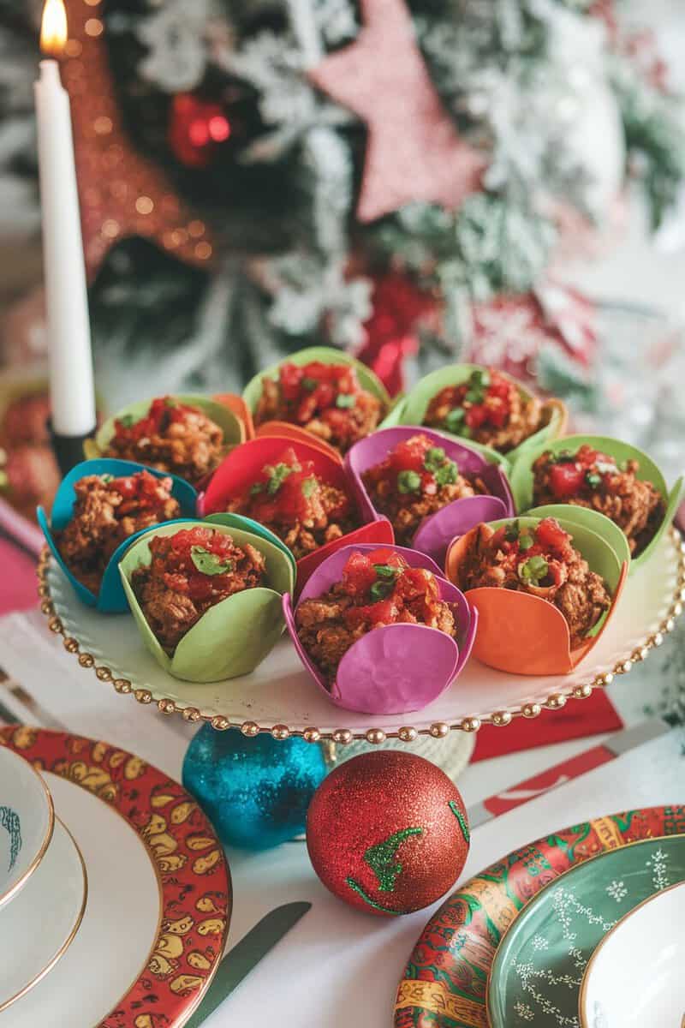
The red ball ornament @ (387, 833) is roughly 6.2 centimetres across.
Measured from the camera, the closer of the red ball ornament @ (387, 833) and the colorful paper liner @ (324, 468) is the red ball ornament.
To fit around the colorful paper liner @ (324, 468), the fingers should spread 8.2 centimetres.
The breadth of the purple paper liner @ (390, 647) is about 6.9 centimetres.
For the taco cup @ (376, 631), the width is 7.3 centimetres.
